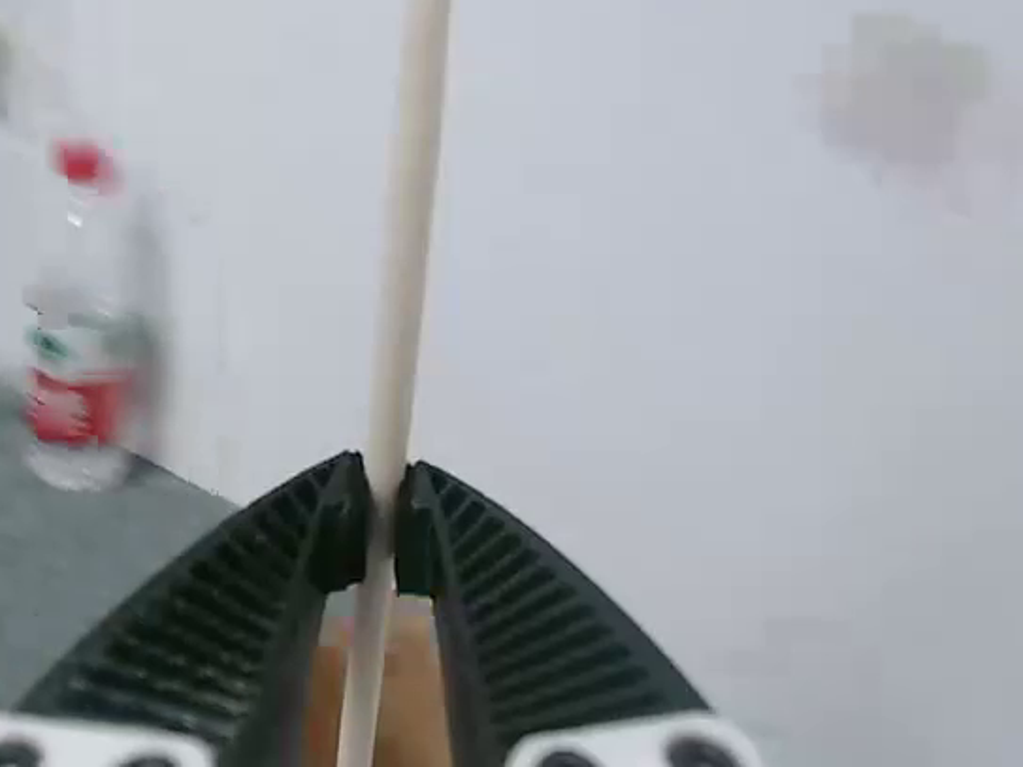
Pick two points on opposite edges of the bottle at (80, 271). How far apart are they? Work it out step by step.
Physical size ≈ 24.6 cm
Edge pixels: (77, 489), (83, 142)
Apparent size = √((83 - 77)² + (489 - 142)²) = 347 px
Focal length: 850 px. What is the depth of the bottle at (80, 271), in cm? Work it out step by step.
Distance from the camera = focal length · physical size / apparent size = 850 · 24.6 / 347 = 60.3 cm
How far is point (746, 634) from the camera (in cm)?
51.1
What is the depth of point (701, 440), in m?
0.491
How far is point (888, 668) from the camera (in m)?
0.480
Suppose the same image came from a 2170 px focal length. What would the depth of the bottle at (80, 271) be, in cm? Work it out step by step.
Distance from the camera = focal length · physical size / apparent size = 2170 · 24.6 / 347 = 153.8 cm
